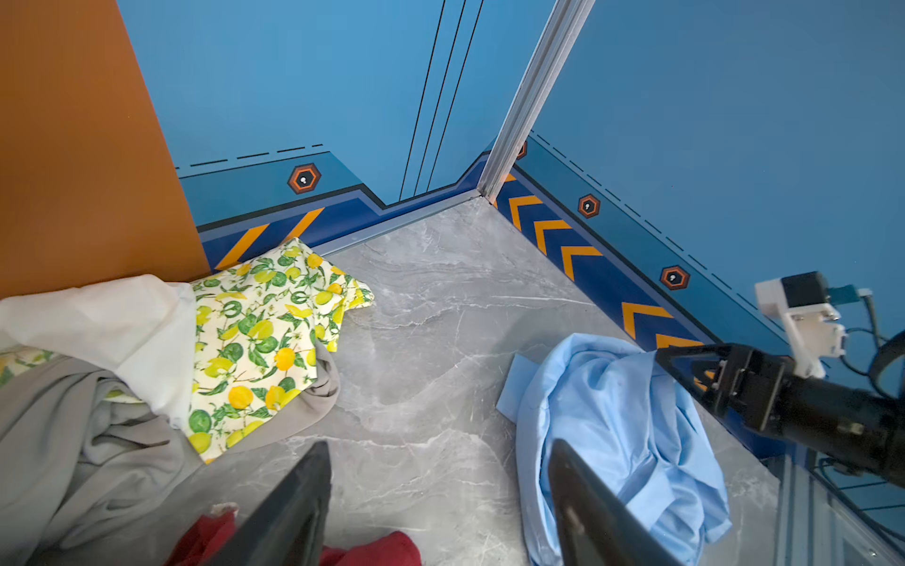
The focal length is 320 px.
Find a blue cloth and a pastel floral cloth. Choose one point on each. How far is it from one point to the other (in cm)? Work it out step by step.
Blue cloth: pixel (598, 397), depth ≈ 36.9 cm
Pastel floral cloth: pixel (271, 305), depth ≈ 37.6 cm
Difference across the image ≈ 39.7 cm
Depth difference = 37.6 - 36.9 = 0.7 cm
Distance = √(difference across the image² + depth difference²) = √(39.7² + 0.7²) = 39.7 cm
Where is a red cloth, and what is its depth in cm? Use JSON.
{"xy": [212, 531], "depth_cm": 25.6}
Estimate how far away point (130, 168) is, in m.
0.296
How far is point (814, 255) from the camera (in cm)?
44.6
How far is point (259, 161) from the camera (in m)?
0.375
